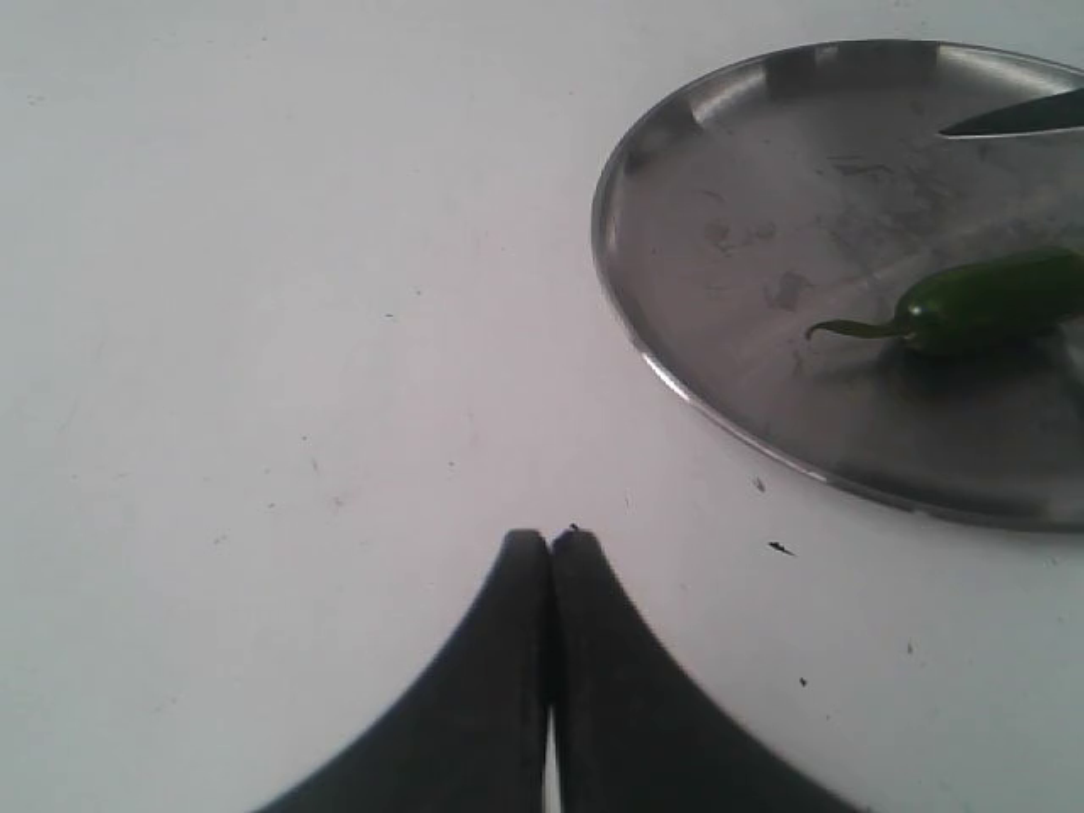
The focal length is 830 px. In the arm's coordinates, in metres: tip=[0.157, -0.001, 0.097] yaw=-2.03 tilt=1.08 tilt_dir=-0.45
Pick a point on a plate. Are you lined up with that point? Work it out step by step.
Plate: at (763, 222)
Spot straight below the gripper: (557, 787)
Offset right in the image ≈ 0.084 m
Offset up in the image ≈ 0.205 m
Image right, in the arm's axes = (cos(yaw), sin(yaw)) = (cos(-2.03), sin(-2.03)) = (-0.443, -0.896)
Image up, in the arm's axes = (-sin(yaw), cos(yaw)) = (0.896, -0.443)
Move = offset right × image right + offset up × image up = 0.084 × (-0.443, -0.896) + 0.205 × (0.896, -0.443) = (0.146, -0.166) m
New position = tip + move = (0.157, -0.001) + (0.146, -0.166) = (0.303, -0.167) m
Distance to move = √(0.146² + (-0.166)²) = 0.221 m
Lined up (within 0.02 m)? 0.221 ≥ 0.02, so no
